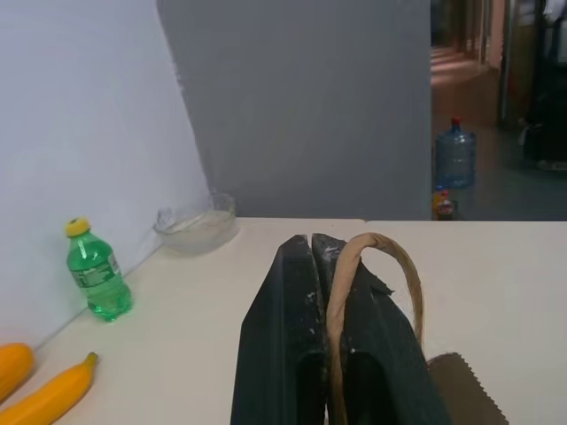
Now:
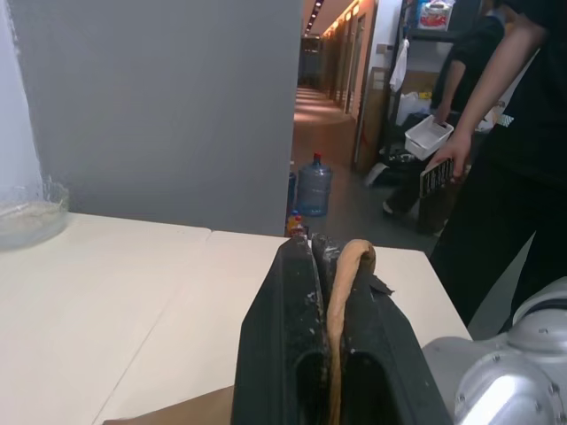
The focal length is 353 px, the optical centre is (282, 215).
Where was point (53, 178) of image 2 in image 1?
[218, 189]
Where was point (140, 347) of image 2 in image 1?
hidden
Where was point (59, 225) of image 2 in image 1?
[233, 230]
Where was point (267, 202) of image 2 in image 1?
[415, 183]
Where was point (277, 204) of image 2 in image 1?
[426, 185]
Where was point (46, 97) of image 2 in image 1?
[205, 120]
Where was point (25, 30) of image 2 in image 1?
[184, 68]
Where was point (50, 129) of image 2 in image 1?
[211, 147]
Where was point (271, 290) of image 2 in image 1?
on the gripper
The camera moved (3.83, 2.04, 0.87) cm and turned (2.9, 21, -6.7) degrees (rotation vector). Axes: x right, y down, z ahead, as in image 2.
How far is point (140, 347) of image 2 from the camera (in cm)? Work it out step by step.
Match in image 1: hidden, so can't triangulate
Depth by eye: about 38.2 cm
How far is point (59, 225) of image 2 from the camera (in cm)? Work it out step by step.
Match in image 1: (233, 230)
Lens distortion: small
With the camera's turn undone = (233, 230) rotated by (-2.9, -21, 6.7) degrees = (84, 236)
Disparity in x = 84 - 59 = 25 px
Pixels from centre = 84 - 282 = -198 px
Depth = (focal length * move right - pixels from centre * move ahead) / disparity = (353 * 3.83 - (-198) * 0.87) / 25 = (1351.99 - (-172.26)) / 25 = 1524.25 / 25 = 61.0 cm
